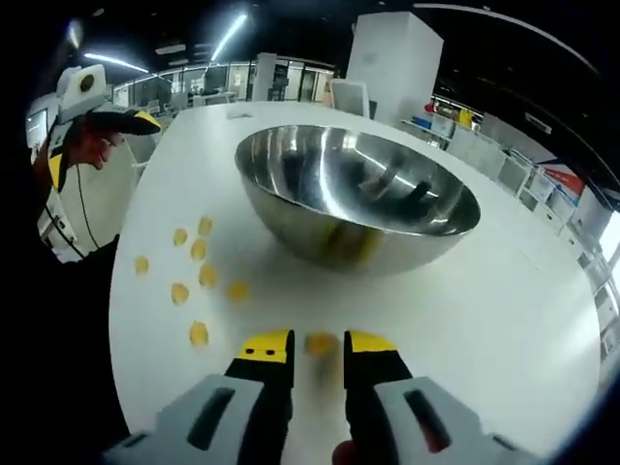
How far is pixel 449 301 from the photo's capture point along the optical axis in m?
0.156

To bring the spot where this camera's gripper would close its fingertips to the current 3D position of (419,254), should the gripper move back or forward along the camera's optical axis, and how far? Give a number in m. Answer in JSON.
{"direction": "back", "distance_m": 0.038}

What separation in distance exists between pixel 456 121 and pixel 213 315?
8.653ft

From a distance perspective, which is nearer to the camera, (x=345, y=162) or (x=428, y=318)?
(x=428, y=318)

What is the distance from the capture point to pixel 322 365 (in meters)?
0.108

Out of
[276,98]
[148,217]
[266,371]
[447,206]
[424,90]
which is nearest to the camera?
[266,371]

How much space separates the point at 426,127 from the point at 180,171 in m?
2.689

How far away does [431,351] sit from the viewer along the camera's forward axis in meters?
0.118

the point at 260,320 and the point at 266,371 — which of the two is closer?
the point at 266,371

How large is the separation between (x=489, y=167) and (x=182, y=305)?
5.715 feet

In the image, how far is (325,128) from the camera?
0.213m

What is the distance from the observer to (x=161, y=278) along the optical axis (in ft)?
0.427

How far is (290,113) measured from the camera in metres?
0.843

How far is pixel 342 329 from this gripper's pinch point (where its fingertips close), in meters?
0.012

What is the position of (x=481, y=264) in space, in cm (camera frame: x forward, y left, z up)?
(20.2, -21.1, -4.1)

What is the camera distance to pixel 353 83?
110.4 cm

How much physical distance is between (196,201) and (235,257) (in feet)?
0.369

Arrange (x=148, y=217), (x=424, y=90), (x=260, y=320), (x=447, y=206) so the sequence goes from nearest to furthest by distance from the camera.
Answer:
(x=260, y=320)
(x=447, y=206)
(x=148, y=217)
(x=424, y=90)

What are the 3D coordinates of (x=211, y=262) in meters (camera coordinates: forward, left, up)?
(0.155, 0.091, -0.024)

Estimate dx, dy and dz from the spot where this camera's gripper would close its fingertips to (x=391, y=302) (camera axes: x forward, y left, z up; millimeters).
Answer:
(23, -47, 0)

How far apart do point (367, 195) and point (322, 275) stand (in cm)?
9.2

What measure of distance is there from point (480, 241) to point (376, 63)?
3204 millimetres

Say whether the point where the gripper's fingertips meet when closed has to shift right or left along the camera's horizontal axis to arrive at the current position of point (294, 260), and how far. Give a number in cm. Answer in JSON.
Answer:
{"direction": "left", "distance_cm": 3.3}

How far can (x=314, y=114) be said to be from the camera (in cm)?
90.3

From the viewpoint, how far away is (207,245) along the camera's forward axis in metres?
0.168

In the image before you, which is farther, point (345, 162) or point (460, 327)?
point (345, 162)

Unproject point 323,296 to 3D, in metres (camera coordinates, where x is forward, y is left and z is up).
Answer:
(0.148, -0.003, -0.047)
